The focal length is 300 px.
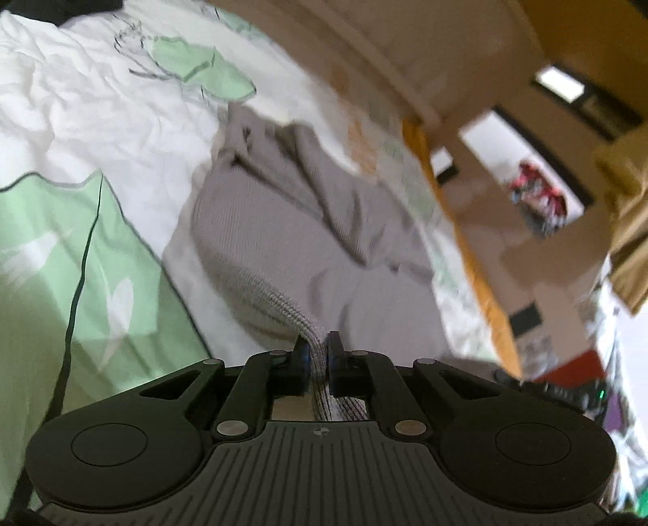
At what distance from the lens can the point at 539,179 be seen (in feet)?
4.29

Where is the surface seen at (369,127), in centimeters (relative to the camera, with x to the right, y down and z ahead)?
(15.9, -47.3, 89.8)

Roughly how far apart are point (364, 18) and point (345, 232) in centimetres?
113.8

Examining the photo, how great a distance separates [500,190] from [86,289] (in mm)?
1209

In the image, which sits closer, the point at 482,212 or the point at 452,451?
the point at 452,451

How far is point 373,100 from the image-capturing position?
1.11 meters

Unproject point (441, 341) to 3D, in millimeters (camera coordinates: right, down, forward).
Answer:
(189, 110, 437)

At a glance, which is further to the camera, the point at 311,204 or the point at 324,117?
the point at 324,117

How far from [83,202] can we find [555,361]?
1.02 m

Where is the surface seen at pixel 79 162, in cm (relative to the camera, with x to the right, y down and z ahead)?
(-18.8, -8.5, 16.6)

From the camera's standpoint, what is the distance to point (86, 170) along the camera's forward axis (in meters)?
0.17

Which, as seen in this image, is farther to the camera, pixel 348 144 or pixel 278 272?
pixel 348 144

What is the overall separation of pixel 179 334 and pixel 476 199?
1166 mm

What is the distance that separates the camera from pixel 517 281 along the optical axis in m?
0.82

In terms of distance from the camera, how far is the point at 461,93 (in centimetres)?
118.0

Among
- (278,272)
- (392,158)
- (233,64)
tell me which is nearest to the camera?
(278,272)

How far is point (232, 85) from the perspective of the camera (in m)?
0.41

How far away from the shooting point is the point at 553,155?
81.7 centimetres

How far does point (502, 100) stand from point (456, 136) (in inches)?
12.54

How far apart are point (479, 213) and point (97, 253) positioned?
3.804 ft

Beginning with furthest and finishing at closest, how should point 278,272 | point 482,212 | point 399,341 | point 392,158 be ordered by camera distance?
point 482,212, point 392,158, point 399,341, point 278,272

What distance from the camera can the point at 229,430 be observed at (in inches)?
2.30

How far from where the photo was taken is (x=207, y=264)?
21.0 centimetres
